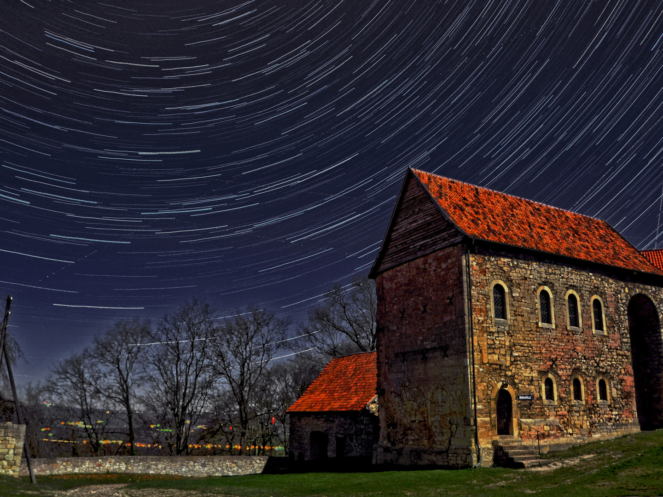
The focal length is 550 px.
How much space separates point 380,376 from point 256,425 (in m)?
29.5

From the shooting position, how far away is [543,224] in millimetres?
28940

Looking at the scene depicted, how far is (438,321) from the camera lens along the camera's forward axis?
960 inches

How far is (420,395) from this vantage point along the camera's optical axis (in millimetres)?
24927

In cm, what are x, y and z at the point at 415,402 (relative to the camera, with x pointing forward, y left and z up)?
(2508, -384, -701)

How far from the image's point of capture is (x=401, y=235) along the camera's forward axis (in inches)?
1100

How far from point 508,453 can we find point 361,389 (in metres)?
11.9

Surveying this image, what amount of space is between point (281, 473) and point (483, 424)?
13502 mm

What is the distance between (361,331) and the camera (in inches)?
2068

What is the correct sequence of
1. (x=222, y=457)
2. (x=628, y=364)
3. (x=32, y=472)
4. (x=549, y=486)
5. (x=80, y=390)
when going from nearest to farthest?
(x=549, y=486) < (x=32, y=472) < (x=628, y=364) < (x=222, y=457) < (x=80, y=390)

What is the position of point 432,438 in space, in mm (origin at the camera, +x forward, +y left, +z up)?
(23817, -4344, -8202)

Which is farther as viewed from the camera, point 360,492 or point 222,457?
point 222,457

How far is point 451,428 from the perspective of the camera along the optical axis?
22.7 meters

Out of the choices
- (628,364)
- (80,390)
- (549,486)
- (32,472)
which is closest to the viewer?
(549,486)

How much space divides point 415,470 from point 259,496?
754 cm

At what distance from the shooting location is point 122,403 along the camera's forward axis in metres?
46.8

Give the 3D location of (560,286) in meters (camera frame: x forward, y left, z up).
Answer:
(25.99, -10.76, -1.77)

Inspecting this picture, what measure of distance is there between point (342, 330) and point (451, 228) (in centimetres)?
3048

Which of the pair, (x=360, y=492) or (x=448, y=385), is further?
(x=448, y=385)

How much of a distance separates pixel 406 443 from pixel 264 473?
35.2ft

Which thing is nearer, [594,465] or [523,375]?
[594,465]

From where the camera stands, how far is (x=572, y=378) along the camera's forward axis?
24781 millimetres

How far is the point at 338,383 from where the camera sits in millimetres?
34717
